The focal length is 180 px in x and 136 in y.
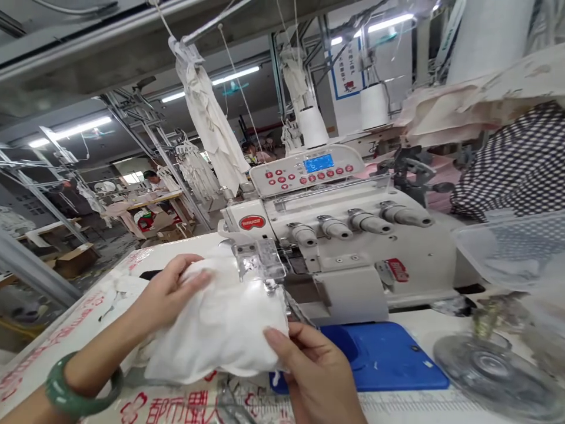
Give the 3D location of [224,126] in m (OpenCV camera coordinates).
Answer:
(-0.295, -0.580, 0.888)

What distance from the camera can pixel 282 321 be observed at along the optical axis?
0.667 ft

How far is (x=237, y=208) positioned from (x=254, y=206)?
0.86 inches

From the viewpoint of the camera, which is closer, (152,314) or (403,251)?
(152,314)

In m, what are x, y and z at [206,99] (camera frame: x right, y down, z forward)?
(-0.362, -0.718, 0.806)

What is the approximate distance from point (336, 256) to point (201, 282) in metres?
0.17

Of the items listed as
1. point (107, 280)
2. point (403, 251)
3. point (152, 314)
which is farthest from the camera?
point (107, 280)

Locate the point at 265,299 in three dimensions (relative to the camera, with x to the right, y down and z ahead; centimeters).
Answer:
(-2.3, 13.9, 22.4)

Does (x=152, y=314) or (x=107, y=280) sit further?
(x=107, y=280)

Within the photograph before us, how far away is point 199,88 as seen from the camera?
773 mm

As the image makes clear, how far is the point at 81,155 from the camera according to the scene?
1908 millimetres

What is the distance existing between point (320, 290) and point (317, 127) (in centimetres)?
42.8

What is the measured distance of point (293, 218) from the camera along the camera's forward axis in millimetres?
241

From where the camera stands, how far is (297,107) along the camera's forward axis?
5.581 ft

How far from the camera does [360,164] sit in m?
0.30

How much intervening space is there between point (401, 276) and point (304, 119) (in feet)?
1.39

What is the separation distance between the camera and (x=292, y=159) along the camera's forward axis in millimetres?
285

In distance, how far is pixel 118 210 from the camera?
1.92 m

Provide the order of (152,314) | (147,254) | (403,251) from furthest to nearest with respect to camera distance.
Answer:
(147,254) > (403,251) > (152,314)

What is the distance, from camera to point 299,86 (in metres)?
1.63

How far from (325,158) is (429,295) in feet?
0.93

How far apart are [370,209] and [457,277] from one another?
0.597ft
